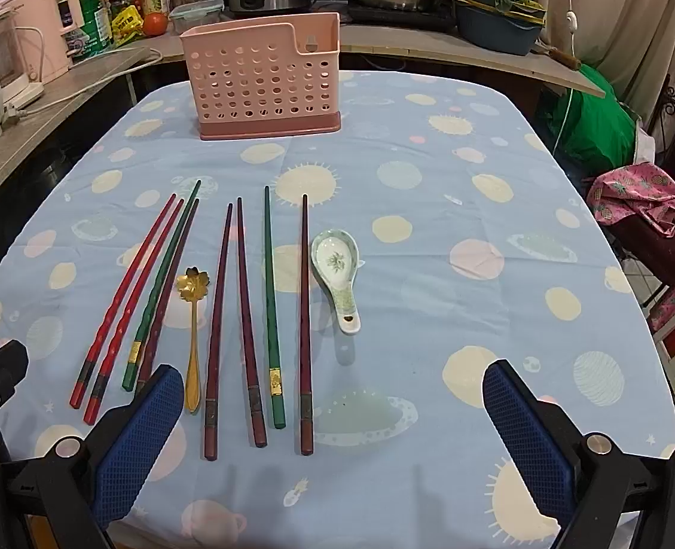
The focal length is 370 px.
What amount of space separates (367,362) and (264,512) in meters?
0.119

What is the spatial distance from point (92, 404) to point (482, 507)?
10.43 inches

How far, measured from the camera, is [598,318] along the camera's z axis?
0.842 feet

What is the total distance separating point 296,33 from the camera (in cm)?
38.9

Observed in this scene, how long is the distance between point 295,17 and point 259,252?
30.2cm

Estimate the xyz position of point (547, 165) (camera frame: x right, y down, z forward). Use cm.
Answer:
(27.3, -14.0, 41.0)

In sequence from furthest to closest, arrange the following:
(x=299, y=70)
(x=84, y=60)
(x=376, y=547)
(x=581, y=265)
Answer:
(x=84, y=60)
(x=299, y=70)
(x=581, y=265)
(x=376, y=547)

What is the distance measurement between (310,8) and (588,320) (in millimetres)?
1078

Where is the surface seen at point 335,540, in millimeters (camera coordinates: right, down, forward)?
(-1, 148, 167)

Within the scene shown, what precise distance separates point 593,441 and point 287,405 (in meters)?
0.186

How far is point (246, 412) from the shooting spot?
0.715ft

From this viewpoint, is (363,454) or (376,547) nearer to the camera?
(376,547)

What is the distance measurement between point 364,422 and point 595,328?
0.671 ft

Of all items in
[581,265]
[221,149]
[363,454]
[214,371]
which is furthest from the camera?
[221,149]

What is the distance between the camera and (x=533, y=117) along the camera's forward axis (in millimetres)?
834

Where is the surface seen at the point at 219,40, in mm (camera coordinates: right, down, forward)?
(-133, -261, 340)

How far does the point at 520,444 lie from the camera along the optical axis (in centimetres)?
8.4

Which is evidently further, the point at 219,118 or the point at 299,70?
the point at 219,118

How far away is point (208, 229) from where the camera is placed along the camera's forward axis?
1.073ft

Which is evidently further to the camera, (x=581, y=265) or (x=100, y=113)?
(x=100, y=113)

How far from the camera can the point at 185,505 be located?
0.175m

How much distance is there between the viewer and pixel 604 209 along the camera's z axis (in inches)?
32.25

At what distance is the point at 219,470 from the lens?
7.56 inches
